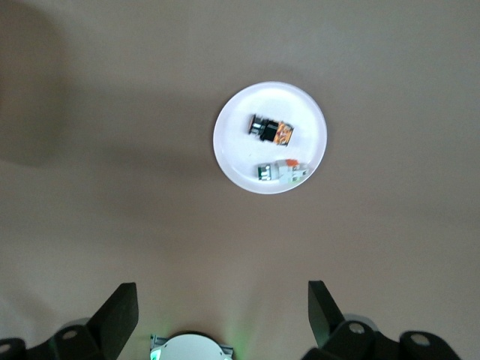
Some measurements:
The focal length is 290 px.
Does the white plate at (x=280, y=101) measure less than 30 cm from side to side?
Yes.

